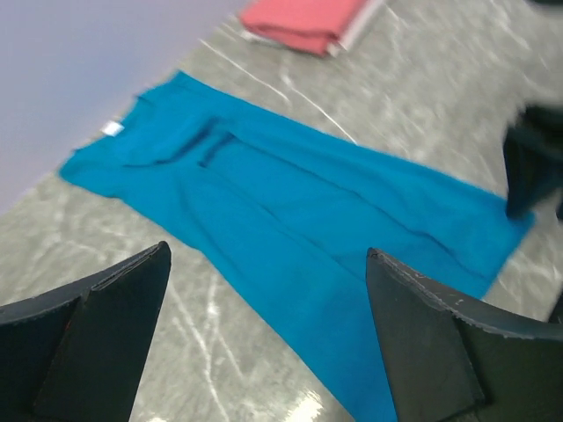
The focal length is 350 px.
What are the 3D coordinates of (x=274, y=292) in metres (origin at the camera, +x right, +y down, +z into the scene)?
(-0.006, 0.083, 0.363)

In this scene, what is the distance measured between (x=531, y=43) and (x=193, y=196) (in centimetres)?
50.3

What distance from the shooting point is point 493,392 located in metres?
0.062

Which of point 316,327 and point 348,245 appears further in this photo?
point 348,245

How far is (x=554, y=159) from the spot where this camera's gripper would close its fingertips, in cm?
20.3

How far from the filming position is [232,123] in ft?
1.709

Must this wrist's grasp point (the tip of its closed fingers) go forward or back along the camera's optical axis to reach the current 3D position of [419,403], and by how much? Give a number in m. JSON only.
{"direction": "back", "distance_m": 0.057}

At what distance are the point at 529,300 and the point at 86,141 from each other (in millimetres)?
688

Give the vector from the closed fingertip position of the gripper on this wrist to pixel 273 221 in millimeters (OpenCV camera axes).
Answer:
(-3, -8, 262)

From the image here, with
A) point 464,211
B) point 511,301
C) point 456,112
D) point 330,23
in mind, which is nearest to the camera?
point 511,301

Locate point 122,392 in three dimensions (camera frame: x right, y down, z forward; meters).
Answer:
(-0.050, 0.057, 0.107)

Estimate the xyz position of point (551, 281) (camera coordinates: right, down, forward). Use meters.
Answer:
(0.241, 0.061, 0.303)

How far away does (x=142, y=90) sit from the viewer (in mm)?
667

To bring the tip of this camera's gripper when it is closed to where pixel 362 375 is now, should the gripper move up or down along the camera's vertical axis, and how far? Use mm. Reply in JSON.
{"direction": "down", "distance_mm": 124}

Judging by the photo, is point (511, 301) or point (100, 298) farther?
point (511, 301)

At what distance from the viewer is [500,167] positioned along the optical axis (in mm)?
376

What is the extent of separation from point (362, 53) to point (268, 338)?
45.5 centimetres

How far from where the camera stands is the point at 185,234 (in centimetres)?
43.6

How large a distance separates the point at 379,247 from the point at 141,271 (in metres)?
0.286

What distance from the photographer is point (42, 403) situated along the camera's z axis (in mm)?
74

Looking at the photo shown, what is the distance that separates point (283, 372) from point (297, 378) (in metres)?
0.015

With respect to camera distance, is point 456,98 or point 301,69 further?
point 301,69

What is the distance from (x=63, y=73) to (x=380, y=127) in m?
0.509

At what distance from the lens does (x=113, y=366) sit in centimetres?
10.1

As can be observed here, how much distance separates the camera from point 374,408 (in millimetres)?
283

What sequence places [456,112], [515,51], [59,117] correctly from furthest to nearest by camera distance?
[59,117]
[515,51]
[456,112]

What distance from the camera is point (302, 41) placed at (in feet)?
1.854
